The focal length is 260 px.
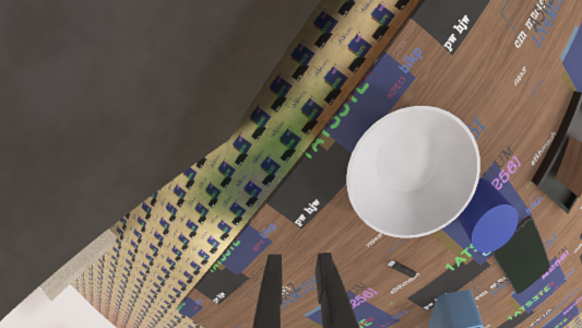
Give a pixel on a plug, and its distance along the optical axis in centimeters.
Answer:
(402, 268), 28.7 centimeters

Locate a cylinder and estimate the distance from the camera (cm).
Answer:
[488,218], 18.8 cm

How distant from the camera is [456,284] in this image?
290mm

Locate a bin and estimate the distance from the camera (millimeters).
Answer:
(452, 319), 254 millimeters

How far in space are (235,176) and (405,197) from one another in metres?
1.041

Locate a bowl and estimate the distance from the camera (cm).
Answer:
(413, 172), 24.4 cm

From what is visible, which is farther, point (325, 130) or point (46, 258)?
point (46, 258)

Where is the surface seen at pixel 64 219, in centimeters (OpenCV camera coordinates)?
(-37.2, 9.5, 30.3)

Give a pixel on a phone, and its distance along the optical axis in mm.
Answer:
(523, 256), 243 mm

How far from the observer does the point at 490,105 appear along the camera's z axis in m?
0.204

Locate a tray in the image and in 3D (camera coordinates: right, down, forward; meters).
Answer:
[558,142], at (0.311, -0.021, 0.182)

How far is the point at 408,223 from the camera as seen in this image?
0.236 metres

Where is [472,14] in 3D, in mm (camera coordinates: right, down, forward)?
(178, -141, 176)

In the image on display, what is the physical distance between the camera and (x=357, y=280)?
0.317 m

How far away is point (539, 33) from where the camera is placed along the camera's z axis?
15.7cm

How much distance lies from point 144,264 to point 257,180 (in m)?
1.349

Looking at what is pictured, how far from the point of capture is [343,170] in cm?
26.4

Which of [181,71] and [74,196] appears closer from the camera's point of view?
[74,196]

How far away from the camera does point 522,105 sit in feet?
0.632

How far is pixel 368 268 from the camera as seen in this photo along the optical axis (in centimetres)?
30.5

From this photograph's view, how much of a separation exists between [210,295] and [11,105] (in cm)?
41.1

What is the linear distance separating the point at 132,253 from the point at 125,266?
1.033 feet
